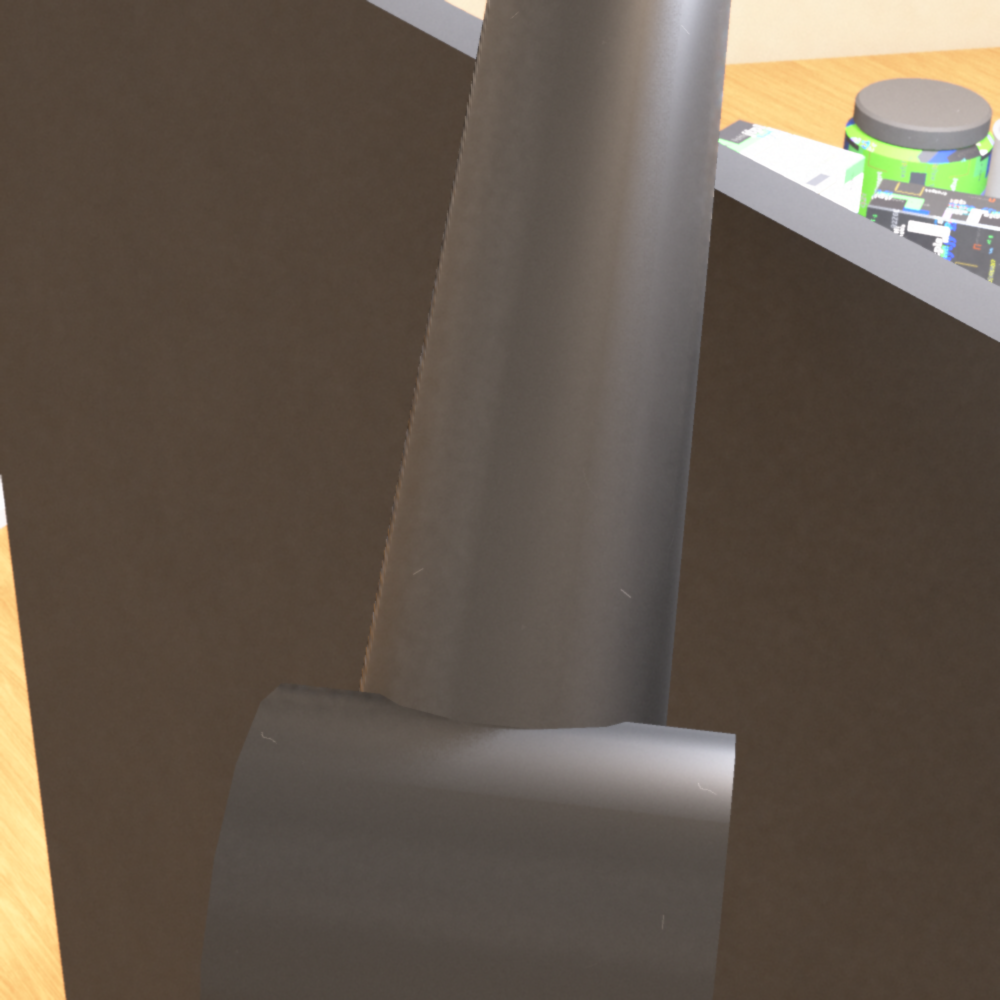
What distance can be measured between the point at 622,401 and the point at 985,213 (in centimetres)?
68.5

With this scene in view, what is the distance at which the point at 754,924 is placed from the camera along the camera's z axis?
601mm

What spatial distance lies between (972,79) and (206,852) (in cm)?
337.3

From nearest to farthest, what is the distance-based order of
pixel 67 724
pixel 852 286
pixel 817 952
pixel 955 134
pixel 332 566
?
1. pixel 852 286
2. pixel 817 952
3. pixel 332 566
4. pixel 67 724
5. pixel 955 134

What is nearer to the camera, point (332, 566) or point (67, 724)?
point (332, 566)

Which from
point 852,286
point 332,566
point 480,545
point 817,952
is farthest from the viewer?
point 332,566

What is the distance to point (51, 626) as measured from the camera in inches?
41.41

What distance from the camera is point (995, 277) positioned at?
1033 millimetres

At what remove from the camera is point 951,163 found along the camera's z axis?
3.955ft

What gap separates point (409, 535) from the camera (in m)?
0.388

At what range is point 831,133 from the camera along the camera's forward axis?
377.1 cm

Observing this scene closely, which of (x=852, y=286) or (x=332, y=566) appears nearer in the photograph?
(x=852, y=286)

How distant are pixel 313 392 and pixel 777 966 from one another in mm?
262

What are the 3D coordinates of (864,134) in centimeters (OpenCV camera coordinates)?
(21.6, -21.7, 122.5)

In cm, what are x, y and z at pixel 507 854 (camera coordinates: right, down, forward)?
(0.1, 5.7, 33.0)

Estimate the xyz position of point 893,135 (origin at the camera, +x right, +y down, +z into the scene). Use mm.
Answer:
(230, -213, 1205)

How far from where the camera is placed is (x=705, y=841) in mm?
330

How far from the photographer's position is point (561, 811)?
0.334 metres

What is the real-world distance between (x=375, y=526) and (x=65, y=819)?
1.598ft

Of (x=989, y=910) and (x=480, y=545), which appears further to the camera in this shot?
(x=989, y=910)

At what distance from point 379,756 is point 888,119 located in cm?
93.6

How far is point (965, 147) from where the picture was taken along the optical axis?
1.209 meters

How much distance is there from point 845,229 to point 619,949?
228 mm
